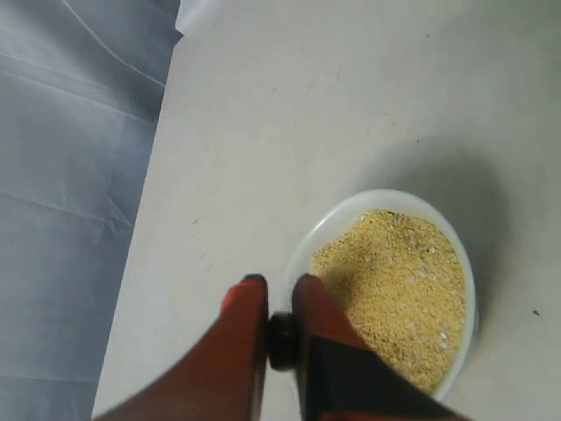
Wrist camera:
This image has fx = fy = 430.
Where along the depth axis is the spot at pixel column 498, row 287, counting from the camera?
23 centimeters
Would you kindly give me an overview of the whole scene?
The view looks down on a pale surface with small specks scattered across it. Greyish-blue, creased sheet-like material runs along the left side, and dark and reddish gripper fingers reach in from the bottom edge. Near them is a round white container holding yellowish, grainy contents.
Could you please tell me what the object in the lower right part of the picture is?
It is a round white bowl filled with yellowish grains.
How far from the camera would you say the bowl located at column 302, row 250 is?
28 centimeters
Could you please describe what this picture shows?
A gripper with dark and reddish fingers is held over a white bowl of yellowish, grainy material on a pale surface.
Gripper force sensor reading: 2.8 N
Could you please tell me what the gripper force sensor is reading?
The gripper force sensor is reading 2.8 N.
